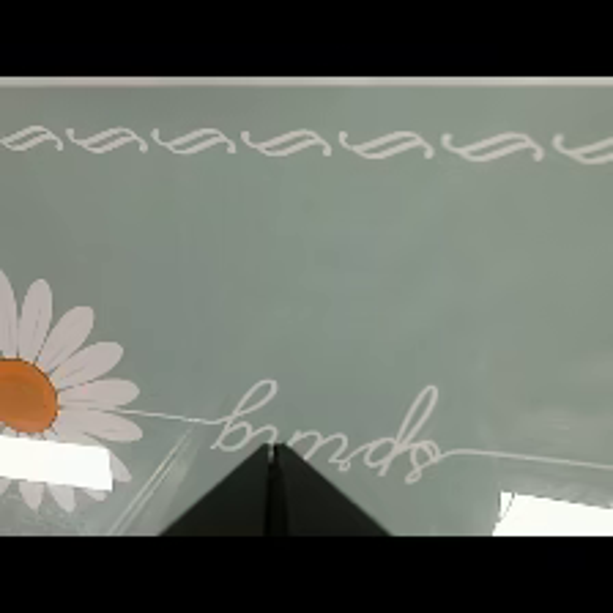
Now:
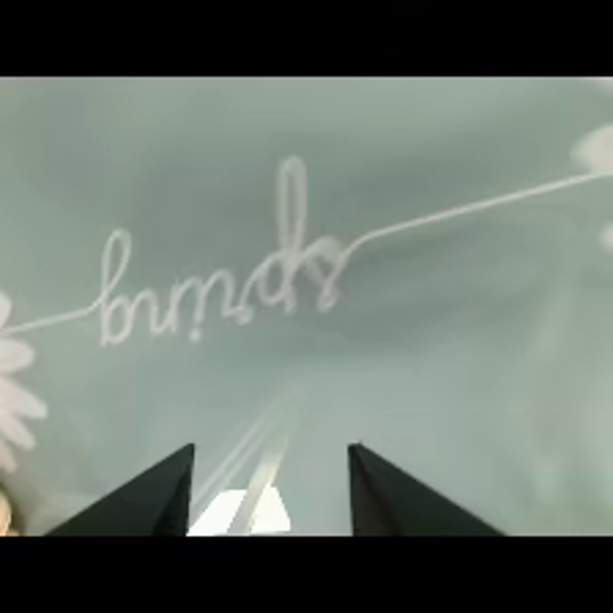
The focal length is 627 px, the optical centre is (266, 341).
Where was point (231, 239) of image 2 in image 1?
[358, 416]
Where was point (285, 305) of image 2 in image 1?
[381, 471]
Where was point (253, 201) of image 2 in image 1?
[386, 399]
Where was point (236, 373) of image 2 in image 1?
hidden
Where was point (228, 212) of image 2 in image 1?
[364, 398]
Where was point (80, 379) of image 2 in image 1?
[181, 465]
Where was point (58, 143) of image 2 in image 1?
[241, 302]
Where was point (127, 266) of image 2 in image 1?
[262, 404]
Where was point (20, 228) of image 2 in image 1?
[176, 345]
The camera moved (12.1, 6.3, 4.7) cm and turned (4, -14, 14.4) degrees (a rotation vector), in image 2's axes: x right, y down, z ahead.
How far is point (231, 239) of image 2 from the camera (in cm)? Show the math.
Match in image 1: (358, 416)
Lens distortion: small
With the camera's turn undone = (358, 416) rotated by (-4, 14, -14.4) degrees = (547, 420)
Disparity in x = 547 - 231 = 316 px
Pixels from centre = 547 - 266 = 281 px
Depth = (focal length * move right - pixels from centre * move ahead) / disparity = (627 * 12.1 - 281 * 4.7) / 316 = (7586.7 - 1320.7) / 316 = 6266 / 316 = 19.8 cm
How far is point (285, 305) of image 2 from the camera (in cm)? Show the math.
Match in image 1: (381, 471)
Lens distortion: small
With the camera's turn undone = (381, 471) rotated by (-4, 14, -14.4) degrees = (591, 474)
Disparity in x = 591 - 285 = 306 px
Pixels from centre = 591 - 266 = 325 px
Depth = (focal length * move right - pixels from centre * move ahead) / disparity = (627 * 12.1 - 325 * 4.7) / 306 = (7586.7 - 1527.5) / 306 = 6059.2 / 306 = 19.8 cm
